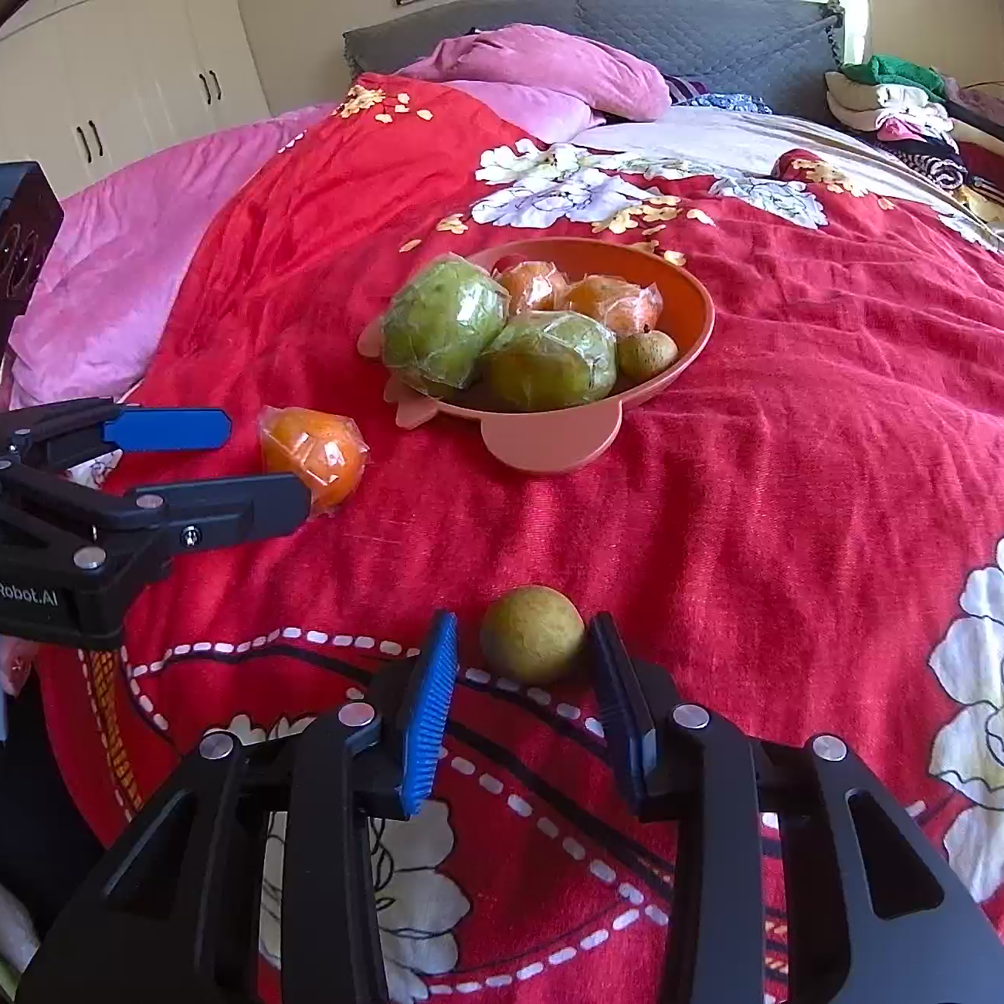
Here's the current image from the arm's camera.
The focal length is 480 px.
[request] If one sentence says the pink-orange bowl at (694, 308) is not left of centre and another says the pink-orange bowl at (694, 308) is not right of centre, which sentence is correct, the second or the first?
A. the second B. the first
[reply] B. the first
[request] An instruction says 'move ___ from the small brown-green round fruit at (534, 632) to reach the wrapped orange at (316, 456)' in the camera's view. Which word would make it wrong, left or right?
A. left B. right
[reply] B. right
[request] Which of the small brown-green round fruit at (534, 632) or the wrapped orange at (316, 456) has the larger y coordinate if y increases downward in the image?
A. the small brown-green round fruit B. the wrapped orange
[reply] A. the small brown-green round fruit
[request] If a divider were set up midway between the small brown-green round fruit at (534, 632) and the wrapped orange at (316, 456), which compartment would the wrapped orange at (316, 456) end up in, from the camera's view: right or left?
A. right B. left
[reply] B. left
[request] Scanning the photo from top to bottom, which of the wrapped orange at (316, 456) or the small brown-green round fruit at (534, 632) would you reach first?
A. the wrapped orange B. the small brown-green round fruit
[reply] A. the wrapped orange
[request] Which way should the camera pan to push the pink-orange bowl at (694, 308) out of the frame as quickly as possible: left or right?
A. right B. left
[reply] B. left
